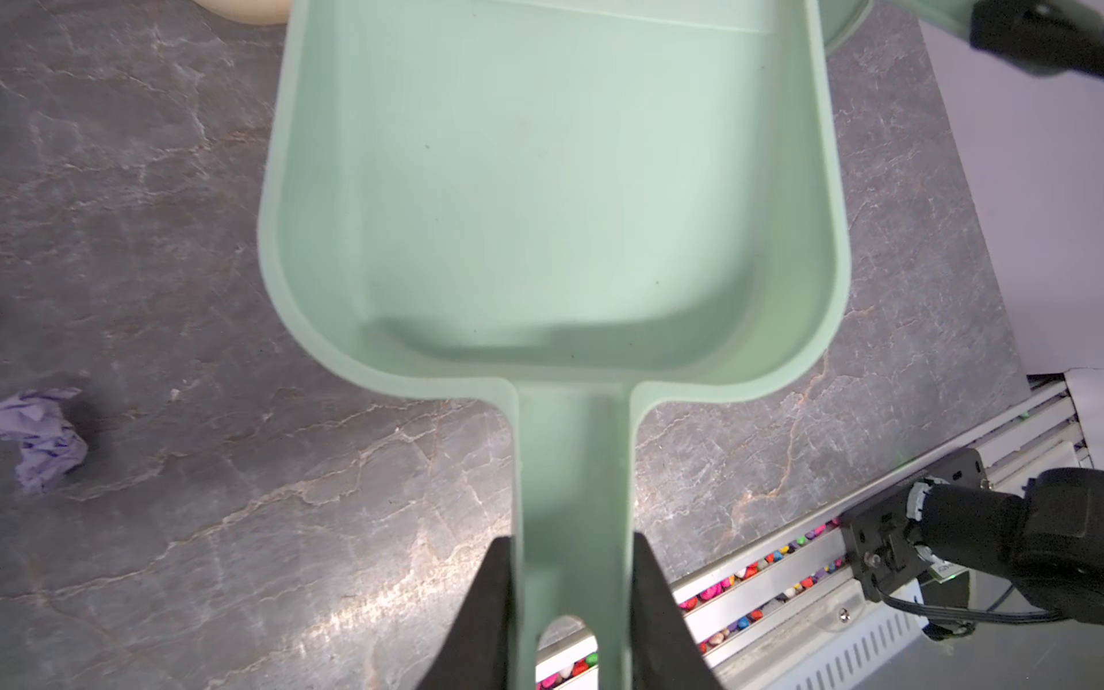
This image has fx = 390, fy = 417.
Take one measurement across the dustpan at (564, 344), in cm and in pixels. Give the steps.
Physical span ≈ 11.6 cm
Edge pixels: (300, 344), (828, 344)
Apparent span = 828 - 300 = 528 px
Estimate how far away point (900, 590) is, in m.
0.349
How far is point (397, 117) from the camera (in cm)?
11.2
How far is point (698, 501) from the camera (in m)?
0.296
